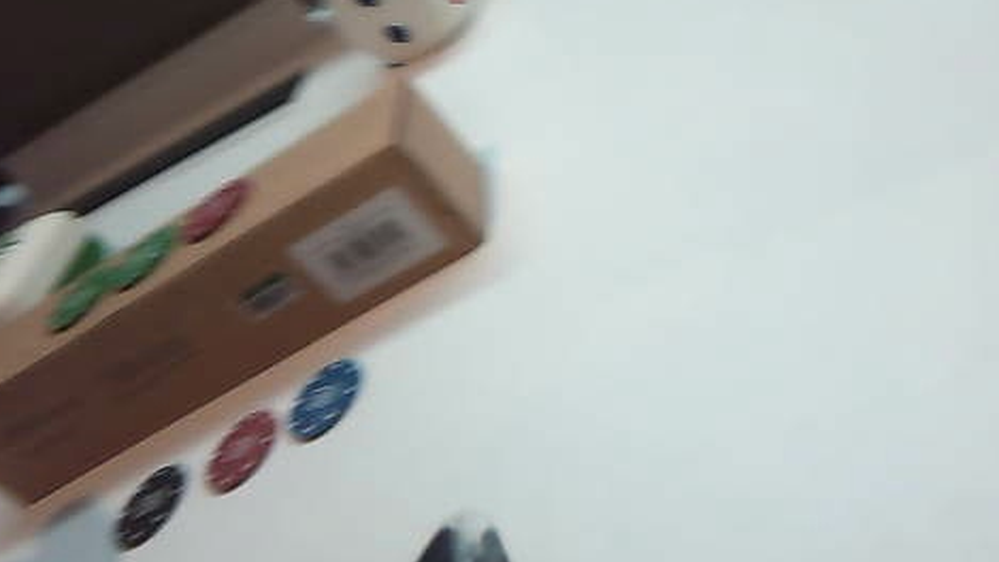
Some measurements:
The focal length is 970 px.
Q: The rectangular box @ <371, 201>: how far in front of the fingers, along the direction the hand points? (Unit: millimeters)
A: 285 millimeters forward.
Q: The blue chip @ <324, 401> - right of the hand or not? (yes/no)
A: No.
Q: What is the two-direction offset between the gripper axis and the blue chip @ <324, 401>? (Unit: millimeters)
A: Go 96 millimeters left and 228 millimeters down.
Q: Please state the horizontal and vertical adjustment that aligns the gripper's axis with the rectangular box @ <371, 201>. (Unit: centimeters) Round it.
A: Move 8 centimeters left and 16 centimeters down.
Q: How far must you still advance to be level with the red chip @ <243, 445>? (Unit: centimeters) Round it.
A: Around 23 centimeters forward.
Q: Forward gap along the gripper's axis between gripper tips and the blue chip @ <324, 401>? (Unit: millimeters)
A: About 237 millimeters.
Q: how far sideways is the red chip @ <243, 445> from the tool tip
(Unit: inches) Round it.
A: 5 inches left or so.
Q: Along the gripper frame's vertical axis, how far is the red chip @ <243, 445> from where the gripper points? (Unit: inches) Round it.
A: The gripper should go 10 inches down.
